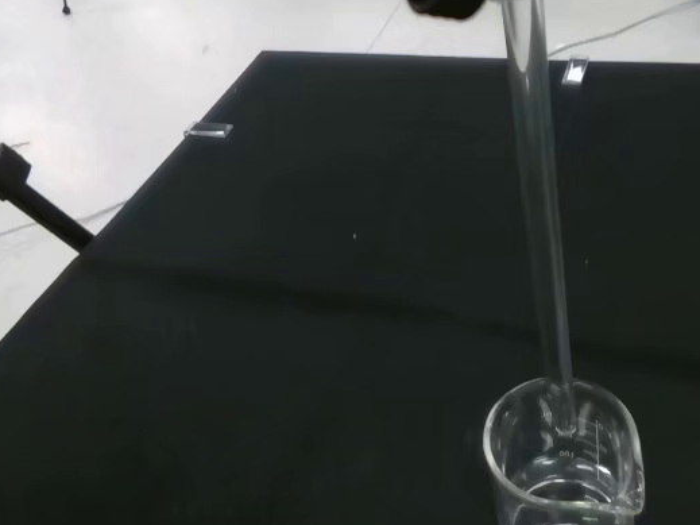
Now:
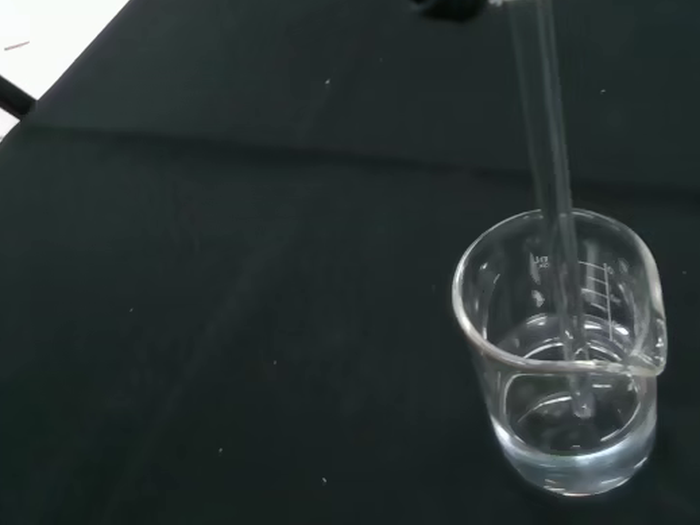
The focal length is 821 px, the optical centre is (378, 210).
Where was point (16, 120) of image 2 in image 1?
[75, 253]
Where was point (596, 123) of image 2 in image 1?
[581, 289]
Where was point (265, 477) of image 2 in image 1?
out of view
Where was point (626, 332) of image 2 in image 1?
[610, 473]
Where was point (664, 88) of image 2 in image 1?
[635, 262]
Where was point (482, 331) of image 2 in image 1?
[501, 466]
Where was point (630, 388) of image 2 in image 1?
[615, 522]
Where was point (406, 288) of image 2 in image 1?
[427, 424]
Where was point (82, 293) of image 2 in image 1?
[145, 415]
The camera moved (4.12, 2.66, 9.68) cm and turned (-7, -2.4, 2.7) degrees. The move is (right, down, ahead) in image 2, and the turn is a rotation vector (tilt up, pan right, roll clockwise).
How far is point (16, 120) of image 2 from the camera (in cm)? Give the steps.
Same point in image 1: (75, 253)
Lens distortion: small
Without the rotation = (75, 253) rotated by (7, 2.4, -2.7) degrees = (113, 166)
Shift in x = 113 - 16 = 97 px
Pixels from centre = 113 - 378 = -265 px
Depth = (focal length · move right - pixels from centre · move ahead) / shift = (821 · 4.12 - (-265) · 9.68) / 97 = (3382.52 - (-2565.2)) / 97 = 5947.72 / 97 = 61.3 cm
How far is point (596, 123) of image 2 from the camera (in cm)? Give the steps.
Same point in image 1: (581, 289)
Lens distortion: small
Without the rotation = (581, 289) rotated by (7, 2.4, -2.7) degrees = (618, 178)
Shift in y = 178 - 123 = 55 px
Pixels from centre = 178 - 210 = -32 px
Depth = (focal length · move down - pixels from centre · move ahead) / shift = (821 · 2.66 - (-32) · 9.68) / 55 = (2183.86 - (-309.76)) / 55 = 2493.62 / 55 = 45.3 cm
